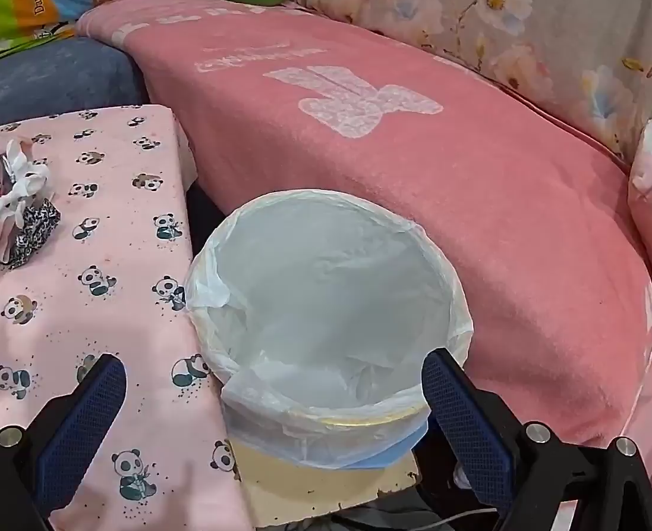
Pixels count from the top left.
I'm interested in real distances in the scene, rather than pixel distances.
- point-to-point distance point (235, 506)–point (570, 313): 35.4 cm
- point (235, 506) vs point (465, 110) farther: Point (465, 110)
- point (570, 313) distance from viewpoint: 32.5 cm
